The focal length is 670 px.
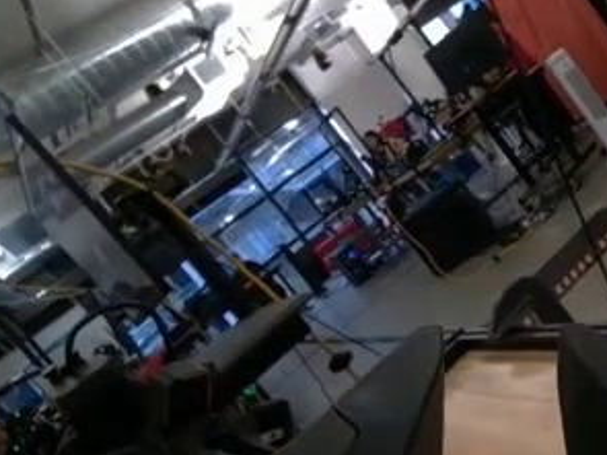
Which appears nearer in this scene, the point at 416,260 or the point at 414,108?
the point at 414,108

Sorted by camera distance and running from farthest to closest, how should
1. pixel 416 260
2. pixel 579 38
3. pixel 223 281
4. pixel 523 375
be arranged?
pixel 416 260 > pixel 579 38 > pixel 223 281 > pixel 523 375

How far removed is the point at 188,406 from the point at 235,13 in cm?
468.2

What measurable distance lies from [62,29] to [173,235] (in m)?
3.21

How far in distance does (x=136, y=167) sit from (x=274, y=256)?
1.19 m

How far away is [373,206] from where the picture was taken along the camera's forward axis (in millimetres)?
5257

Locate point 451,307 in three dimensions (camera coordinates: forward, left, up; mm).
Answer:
(4153, -936, -507)

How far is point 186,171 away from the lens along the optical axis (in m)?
5.31

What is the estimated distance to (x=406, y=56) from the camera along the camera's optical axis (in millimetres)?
5150

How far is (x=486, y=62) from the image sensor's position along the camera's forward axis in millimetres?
4532

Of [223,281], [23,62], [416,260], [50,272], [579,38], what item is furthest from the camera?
[416,260]

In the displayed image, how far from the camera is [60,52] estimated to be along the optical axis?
4.50 m

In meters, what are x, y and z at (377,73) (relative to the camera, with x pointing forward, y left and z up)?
(5.218, -0.585, 1.195)

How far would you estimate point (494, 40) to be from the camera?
4434mm

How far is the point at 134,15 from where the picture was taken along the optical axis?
4634 mm

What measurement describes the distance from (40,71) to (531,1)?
3004 mm

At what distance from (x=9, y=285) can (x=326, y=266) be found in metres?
2.12

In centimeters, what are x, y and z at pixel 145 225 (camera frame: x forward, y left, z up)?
(176.1, 37.6, 0.4)

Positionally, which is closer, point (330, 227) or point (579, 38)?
point (579, 38)

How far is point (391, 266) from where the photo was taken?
5580 mm

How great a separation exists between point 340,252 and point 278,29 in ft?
5.66

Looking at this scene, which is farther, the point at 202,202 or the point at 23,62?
the point at 202,202

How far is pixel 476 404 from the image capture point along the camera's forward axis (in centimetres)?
66.9
